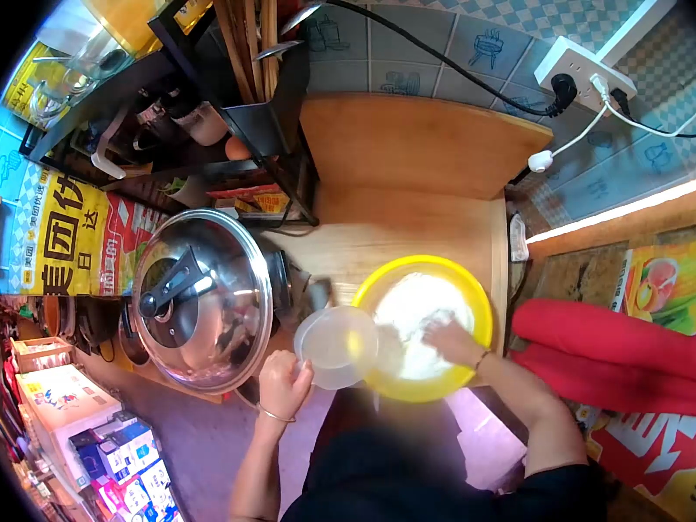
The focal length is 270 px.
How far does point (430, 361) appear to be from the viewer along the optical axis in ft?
1.901

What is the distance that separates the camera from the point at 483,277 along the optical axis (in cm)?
61.3

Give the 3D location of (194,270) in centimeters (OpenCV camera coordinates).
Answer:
(-21.5, 1.1, 32.9)

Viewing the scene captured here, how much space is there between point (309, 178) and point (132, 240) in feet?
1.460

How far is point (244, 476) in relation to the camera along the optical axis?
276 millimetres

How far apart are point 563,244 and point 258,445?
90.3 cm

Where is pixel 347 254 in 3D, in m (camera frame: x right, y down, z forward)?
(-0.001, -0.014, 0.650)

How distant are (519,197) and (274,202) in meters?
0.681

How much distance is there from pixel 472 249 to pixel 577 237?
0.344 metres

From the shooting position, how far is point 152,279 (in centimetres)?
41.9

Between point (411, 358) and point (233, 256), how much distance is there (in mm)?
450

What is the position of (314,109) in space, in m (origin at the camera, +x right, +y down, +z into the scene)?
(-0.058, -0.242, 0.377)

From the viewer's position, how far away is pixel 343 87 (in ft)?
1.120

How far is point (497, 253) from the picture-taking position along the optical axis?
2.018 ft

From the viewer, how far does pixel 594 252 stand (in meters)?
0.460

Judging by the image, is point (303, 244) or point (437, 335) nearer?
point (437, 335)

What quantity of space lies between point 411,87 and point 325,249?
1.377 feet

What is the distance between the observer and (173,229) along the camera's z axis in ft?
1.532

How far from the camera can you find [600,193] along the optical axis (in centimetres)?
38.6
